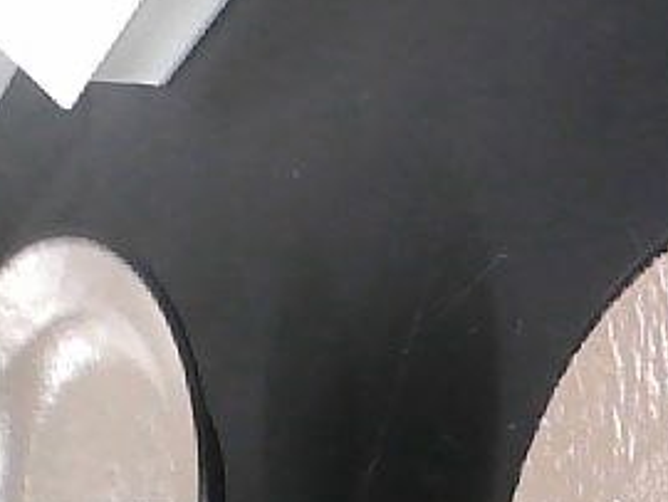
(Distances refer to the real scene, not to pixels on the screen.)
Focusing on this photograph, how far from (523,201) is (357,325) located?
0.377ft

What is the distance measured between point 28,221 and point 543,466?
75.9cm

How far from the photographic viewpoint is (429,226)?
0.462 metres

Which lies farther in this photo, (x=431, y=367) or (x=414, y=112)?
(x=414, y=112)

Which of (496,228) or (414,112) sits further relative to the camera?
(414,112)

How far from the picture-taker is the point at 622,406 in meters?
0.282

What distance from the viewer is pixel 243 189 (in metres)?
0.625

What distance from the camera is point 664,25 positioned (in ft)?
1.179

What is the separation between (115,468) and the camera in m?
0.506

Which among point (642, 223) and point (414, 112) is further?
point (414, 112)

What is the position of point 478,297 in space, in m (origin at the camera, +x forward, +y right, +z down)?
(0.424, 0.050, 0.016)

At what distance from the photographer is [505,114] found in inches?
16.85

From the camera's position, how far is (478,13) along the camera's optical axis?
0.453m

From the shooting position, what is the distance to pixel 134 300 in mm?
495

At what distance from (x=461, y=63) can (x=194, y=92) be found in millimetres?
282

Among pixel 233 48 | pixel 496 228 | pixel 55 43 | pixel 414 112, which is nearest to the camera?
pixel 496 228

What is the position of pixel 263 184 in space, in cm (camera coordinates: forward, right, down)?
(60.4, -3.4, -3.2)

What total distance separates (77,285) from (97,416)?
2.18 inches

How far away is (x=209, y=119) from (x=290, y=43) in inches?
3.86

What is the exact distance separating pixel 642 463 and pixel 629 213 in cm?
10.5

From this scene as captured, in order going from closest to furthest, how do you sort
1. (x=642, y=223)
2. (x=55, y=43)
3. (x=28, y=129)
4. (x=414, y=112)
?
(x=642, y=223) < (x=414, y=112) < (x=55, y=43) < (x=28, y=129)

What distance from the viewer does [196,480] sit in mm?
446

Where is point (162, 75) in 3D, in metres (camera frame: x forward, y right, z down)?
(0.751, -0.100, -0.103)
